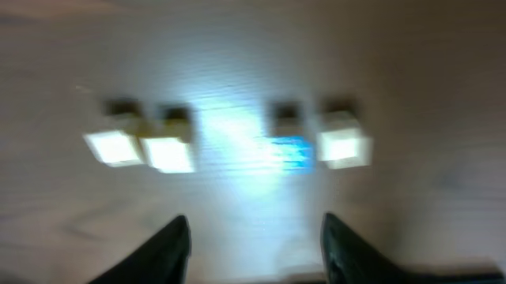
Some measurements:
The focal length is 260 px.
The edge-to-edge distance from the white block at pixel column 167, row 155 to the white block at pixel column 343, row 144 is 0.11m.
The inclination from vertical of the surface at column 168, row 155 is 89 degrees.
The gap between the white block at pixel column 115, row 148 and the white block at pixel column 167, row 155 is 0.01m.
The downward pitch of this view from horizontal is 57 degrees.
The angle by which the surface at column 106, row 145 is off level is 7 degrees.
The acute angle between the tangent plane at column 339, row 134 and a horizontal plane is 80 degrees.
